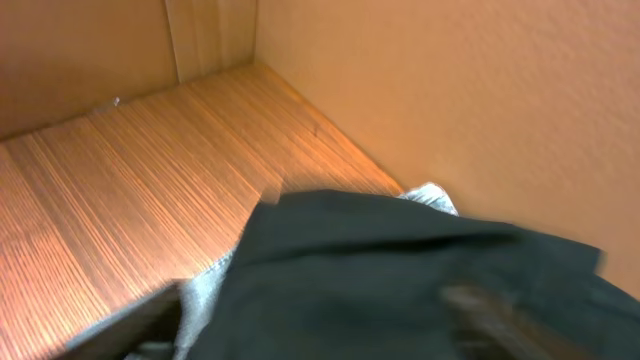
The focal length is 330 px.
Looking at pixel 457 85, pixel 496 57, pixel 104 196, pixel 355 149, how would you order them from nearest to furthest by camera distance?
pixel 496 57 → pixel 457 85 → pixel 104 196 → pixel 355 149

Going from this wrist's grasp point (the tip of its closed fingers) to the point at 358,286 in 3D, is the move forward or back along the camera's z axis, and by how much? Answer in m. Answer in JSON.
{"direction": "forward", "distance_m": 0.149}

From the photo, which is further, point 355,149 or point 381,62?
point 355,149

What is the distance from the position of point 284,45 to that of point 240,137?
125 mm

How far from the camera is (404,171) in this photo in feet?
1.103

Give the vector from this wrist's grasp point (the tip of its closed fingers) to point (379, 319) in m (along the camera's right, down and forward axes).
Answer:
(0.044, 0.068, 0.142)

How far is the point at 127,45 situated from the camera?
1.033ft

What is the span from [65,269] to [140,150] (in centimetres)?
12.5

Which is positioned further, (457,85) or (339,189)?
(339,189)

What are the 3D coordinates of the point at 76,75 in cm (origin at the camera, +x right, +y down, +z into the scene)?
(-23.0, -9.9, 30.2)

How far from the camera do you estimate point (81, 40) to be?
0.938 feet

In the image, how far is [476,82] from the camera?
0.235m

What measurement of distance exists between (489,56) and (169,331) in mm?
242

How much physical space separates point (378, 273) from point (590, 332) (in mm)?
169

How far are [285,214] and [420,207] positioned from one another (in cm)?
12.3

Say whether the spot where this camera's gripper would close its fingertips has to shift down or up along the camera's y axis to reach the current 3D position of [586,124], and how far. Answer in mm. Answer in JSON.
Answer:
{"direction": "up", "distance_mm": 68}

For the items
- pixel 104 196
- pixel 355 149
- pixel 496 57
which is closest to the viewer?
pixel 496 57

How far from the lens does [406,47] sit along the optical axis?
0.869 ft

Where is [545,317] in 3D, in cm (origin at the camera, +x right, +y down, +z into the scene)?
(17.8, 10.8, 25.5)

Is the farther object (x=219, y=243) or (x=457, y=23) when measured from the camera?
(x=219, y=243)

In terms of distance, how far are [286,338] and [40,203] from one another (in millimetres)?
233

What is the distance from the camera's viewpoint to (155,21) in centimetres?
31.9

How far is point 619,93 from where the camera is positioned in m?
0.179

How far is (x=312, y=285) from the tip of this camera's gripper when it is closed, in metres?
0.150

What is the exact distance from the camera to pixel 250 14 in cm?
38.8

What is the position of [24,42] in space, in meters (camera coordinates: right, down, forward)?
(-0.240, -0.112, 0.261)

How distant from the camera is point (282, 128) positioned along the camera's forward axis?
0.376 metres
